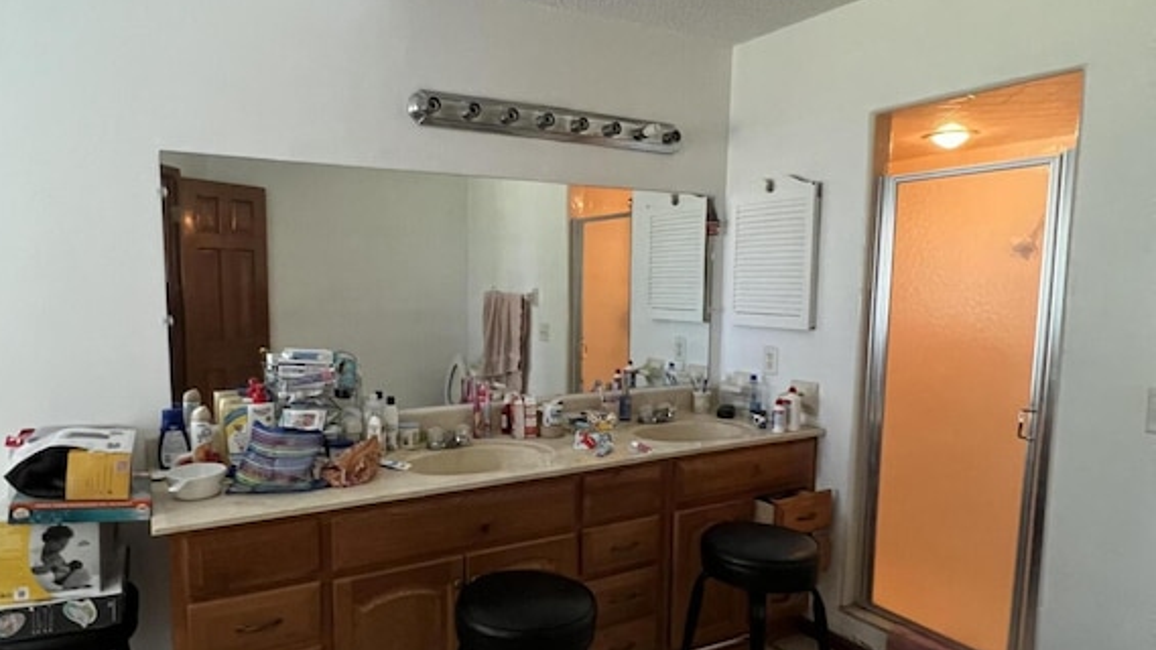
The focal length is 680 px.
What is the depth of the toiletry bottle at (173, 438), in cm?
199.9
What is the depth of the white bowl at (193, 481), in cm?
184.2
